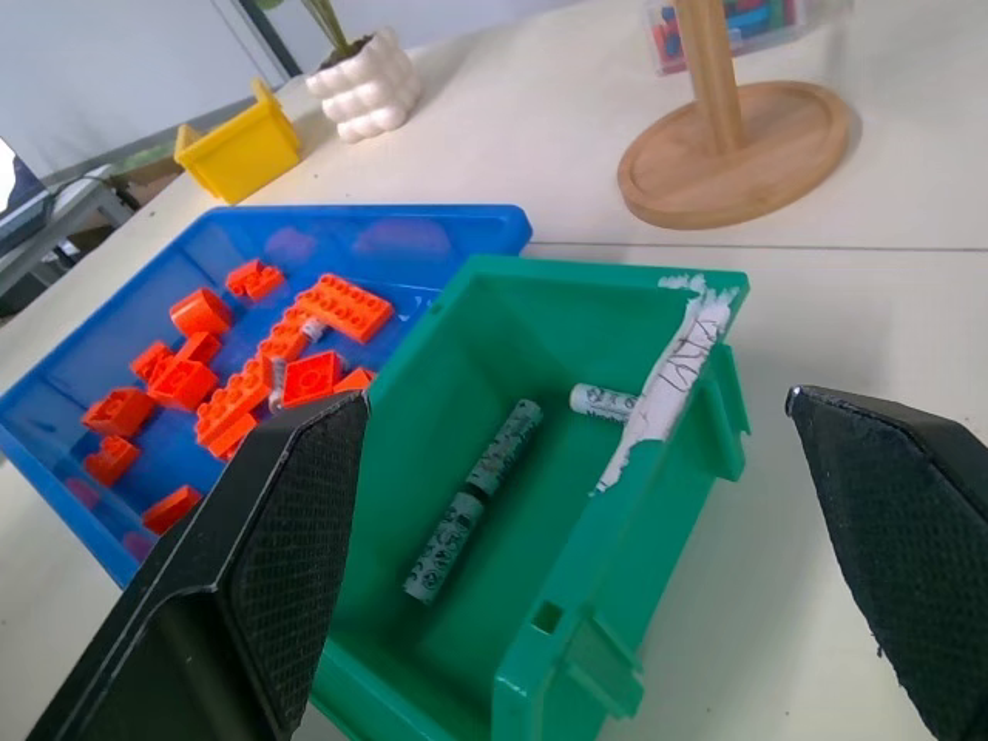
Horizontal direction for moving the orange block near x=121, y=412 to the glossy green bin near x=519, y=655? (left/right) right
On the screen, which way vertically is the glossy green bin near x=519, y=655 from the orange block near x=121, y=412? Up or down? down
With the gripper camera view in mind, would the orange block near x=121, y=412 be narrower than 2.1 in? Write 1 for yes and 0 for no. 1
